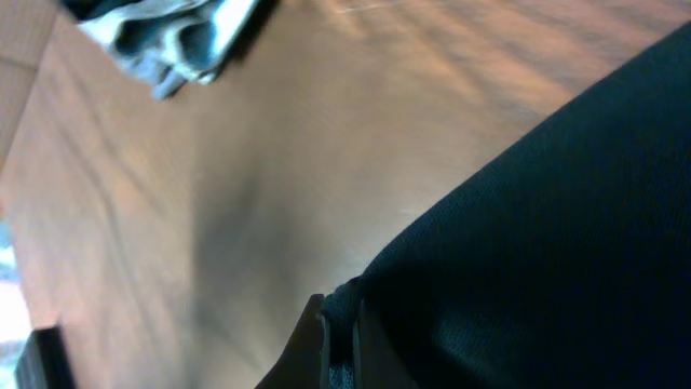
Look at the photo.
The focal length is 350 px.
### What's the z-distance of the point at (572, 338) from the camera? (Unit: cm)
12.9 cm

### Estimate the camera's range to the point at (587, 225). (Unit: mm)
131 mm

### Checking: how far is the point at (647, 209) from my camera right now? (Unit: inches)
4.9 in

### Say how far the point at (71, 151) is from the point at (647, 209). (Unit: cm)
50.0 cm

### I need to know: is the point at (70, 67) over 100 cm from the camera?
no

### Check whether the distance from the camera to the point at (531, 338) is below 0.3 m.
yes

